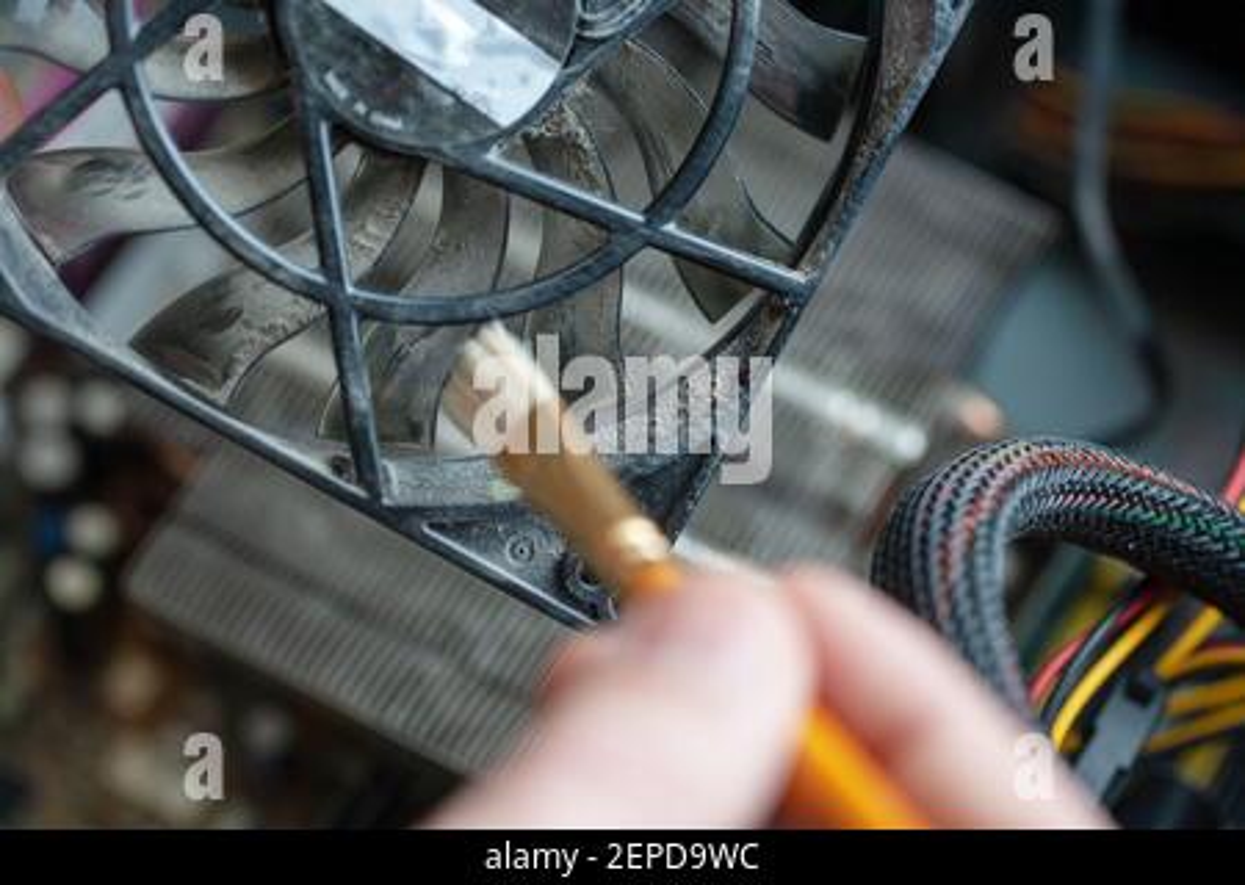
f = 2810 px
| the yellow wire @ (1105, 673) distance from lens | 41.2 cm |
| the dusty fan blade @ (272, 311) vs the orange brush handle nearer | the orange brush handle |
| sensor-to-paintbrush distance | 30.2 cm |
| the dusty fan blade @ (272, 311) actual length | 4.5 cm |
